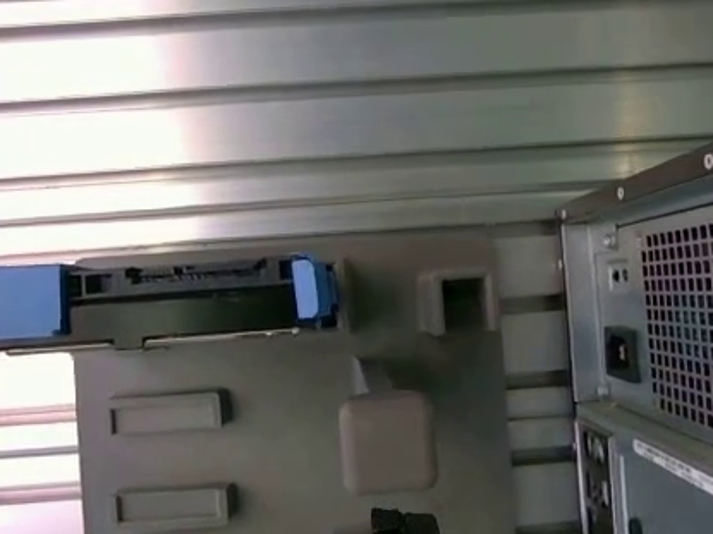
(1) Which one is more in the foreground, pixel (385,431) or pixel (195,522)?
Solution: Closer: pixel (385,431)
(2) Which one is more in the foreground, pixel (547,200) or the disk at pixel (157,304)?
Solution: Closer: the disk at pixel (157,304)
(3) Find the distance between pixel (208,21) and the camera.
Solution: It's 35.7 cm away.
(4) What is the true 3D distance from pixel (60,141) to the disk at pixel (157,304)?
Solution: My estimate is 19.9 cm.
(5) How far would I have to move to get from pixel (195,522) to pixel (48,239) in a straight line?
Solution: That's roughly 16.2 cm.
(6) What's the distance between pixel (275,340) and pixel (547,200)?
Solution: Close to 15.9 cm.
(7) From the camera, how far is pixel (48,239)?
Solution: About 35.2 cm.
